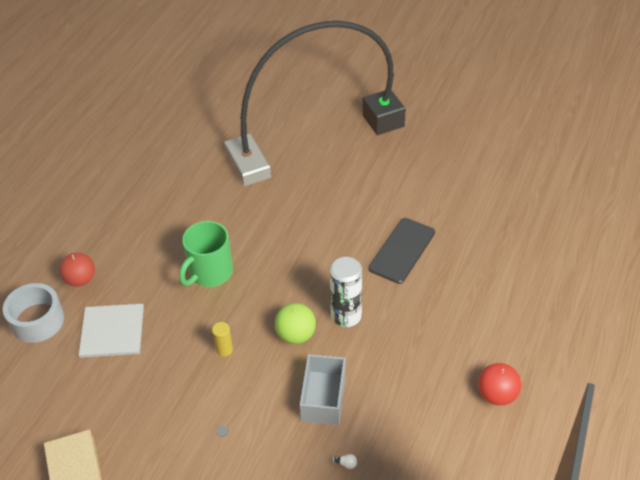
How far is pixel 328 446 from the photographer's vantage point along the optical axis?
148.0 centimetres

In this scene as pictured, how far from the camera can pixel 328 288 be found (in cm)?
168.9

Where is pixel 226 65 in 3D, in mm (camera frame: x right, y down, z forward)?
(-211, -394, 2119)

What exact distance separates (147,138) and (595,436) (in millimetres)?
1068

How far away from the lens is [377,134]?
1.947 meters

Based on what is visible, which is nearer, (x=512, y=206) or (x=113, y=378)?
(x=113, y=378)

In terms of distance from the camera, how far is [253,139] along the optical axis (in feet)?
6.257

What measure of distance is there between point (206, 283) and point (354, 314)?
281 millimetres

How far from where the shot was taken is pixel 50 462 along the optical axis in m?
1.436

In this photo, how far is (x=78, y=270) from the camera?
65.61 inches

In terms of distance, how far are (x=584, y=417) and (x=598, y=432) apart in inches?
22.03

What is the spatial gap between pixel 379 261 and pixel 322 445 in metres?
0.385

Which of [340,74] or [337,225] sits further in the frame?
[340,74]

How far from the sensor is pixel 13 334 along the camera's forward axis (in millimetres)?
1636

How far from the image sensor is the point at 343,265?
154.9 cm

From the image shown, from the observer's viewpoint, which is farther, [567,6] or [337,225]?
[567,6]

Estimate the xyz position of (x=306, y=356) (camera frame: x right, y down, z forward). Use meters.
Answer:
(-0.023, 0.198, 1.593)
